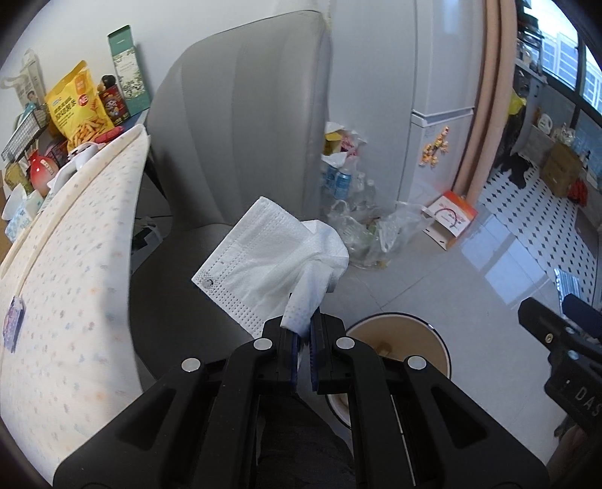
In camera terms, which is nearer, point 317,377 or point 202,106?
point 317,377

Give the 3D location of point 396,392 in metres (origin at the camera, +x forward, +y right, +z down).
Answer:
(0.061, 0.032, 0.051)

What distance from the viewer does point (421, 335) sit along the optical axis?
39.6cm

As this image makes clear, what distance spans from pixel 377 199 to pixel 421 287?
42.4 cm

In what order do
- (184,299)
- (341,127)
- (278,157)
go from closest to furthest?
(278,157)
(184,299)
(341,127)

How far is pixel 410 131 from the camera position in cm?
65.4

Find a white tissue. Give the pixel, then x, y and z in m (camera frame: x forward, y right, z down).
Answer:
[271, 263], at (0.119, -0.015, 0.012)

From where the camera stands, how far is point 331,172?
858mm

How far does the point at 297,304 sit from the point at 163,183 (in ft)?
1.877

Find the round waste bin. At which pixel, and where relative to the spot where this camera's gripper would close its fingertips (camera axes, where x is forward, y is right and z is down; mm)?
[410, 331], offset (287, 228, 153)

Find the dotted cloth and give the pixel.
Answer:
(67, 281)

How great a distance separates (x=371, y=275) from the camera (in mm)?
913

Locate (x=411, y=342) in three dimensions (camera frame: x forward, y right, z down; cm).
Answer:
(43.9, 24.7, 22.6)

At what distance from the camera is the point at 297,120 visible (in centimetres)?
22.0

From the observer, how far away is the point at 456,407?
41 millimetres

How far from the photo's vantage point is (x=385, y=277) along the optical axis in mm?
899

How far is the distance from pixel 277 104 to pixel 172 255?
17.84 inches

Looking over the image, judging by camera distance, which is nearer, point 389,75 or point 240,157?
point 240,157

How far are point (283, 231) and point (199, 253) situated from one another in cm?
47.3

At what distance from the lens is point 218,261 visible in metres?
0.125
